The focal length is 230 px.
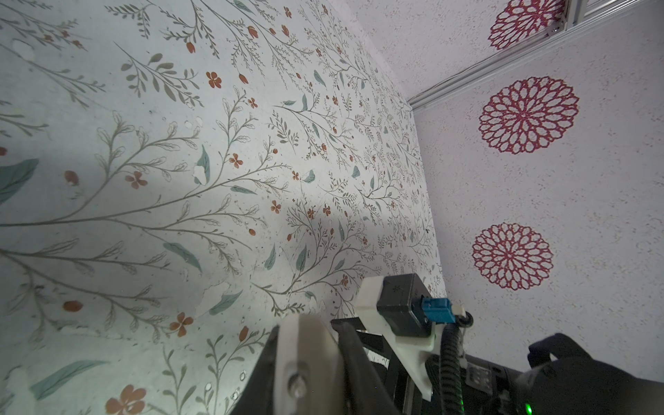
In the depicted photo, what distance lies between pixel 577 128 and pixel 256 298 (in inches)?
33.60

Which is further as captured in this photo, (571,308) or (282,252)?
(571,308)

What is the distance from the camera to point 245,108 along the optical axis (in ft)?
0.846

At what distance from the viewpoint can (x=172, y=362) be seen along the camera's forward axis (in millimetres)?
162

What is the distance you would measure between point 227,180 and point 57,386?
0.160 metres

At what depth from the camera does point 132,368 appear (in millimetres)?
147

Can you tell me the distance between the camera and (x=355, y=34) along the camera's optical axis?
56.1cm

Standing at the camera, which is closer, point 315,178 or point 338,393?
point 338,393

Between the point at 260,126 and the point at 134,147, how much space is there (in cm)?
12.8

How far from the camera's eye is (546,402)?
121 mm

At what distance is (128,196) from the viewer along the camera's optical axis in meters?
0.163

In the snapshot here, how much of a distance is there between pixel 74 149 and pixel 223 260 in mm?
121

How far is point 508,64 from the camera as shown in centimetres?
68.6

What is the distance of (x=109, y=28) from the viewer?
0.176 meters

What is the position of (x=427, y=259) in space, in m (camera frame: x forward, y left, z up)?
(0.613, -0.304, -0.134)

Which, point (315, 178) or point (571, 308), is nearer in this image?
point (315, 178)

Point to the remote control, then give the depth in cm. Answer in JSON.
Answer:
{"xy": [305, 362], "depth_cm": 6.6}

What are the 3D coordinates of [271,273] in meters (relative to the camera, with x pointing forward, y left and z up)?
(0.239, 0.042, -0.066)
